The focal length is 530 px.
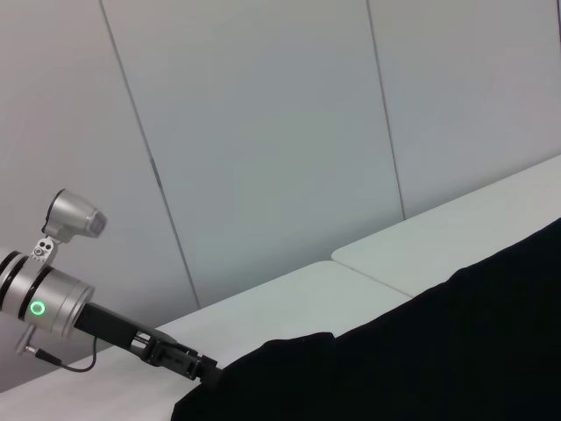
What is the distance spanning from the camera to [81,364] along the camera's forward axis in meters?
0.70

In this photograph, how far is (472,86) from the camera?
92.5 centimetres

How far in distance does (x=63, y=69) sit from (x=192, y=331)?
38.7 cm

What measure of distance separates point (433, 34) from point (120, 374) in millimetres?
695

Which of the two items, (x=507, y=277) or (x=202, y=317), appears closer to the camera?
(x=507, y=277)

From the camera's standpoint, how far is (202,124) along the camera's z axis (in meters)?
0.79

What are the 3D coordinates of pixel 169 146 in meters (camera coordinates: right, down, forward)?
(-0.170, -0.096, 0.780)

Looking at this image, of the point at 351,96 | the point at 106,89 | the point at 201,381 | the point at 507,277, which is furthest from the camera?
the point at 351,96

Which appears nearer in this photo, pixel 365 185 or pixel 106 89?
pixel 106 89

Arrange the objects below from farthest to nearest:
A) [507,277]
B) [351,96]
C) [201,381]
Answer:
[351,96]
[507,277]
[201,381]

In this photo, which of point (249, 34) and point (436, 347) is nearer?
point (436, 347)

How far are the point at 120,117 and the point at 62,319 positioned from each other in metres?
0.35

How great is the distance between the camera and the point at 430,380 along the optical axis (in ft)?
1.62

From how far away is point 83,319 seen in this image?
49.5cm

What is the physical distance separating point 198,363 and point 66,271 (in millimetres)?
342

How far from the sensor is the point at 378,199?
91.9 centimetres

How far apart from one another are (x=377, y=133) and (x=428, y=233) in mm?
187

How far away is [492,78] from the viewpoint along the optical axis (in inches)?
36.76

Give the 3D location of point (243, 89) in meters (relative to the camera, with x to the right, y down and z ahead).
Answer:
(-0.063, -0.184, 0.795)

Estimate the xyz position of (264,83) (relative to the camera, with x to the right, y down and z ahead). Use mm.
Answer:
(-32, -195, 802)

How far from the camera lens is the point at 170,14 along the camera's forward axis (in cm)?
73.6

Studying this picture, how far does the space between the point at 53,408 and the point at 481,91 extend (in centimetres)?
81.4

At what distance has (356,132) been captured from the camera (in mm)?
874
